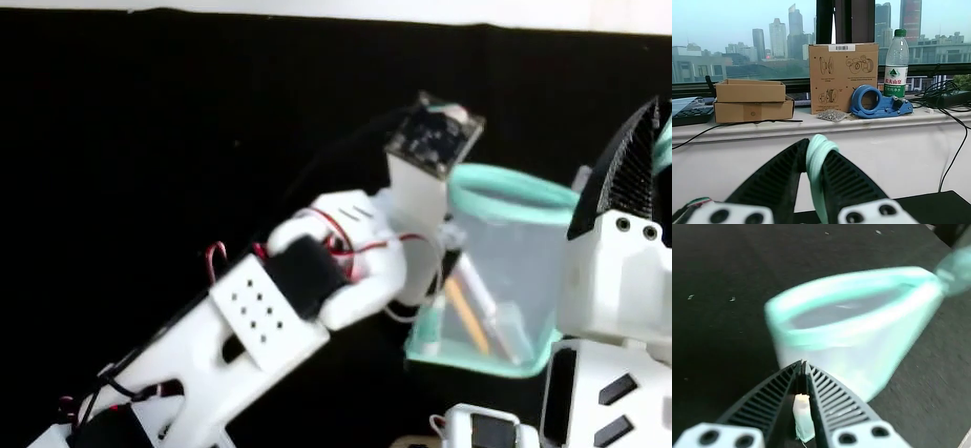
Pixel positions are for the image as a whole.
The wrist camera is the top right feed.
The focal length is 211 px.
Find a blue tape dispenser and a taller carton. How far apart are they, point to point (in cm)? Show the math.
Blue tape dispenser: pixel (877, 101), depth: about 40.8 cm
Taller carton: pixel (843, 77), depth: about 41.1 cm
Offset in the image plane: about 8.0 cm
Depth offset = 41.1 - 40.8 = 0.3 cm
Distance = sqrt(offset in the image plane^2 + depth offset^2) = sqrt(8.0^2 + 0.3^2) = 8.0 cm
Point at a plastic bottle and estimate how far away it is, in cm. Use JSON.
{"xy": [897, 65], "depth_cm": 41.7}
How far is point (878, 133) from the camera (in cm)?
38.9
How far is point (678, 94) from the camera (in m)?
0.575
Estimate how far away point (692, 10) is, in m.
0.582
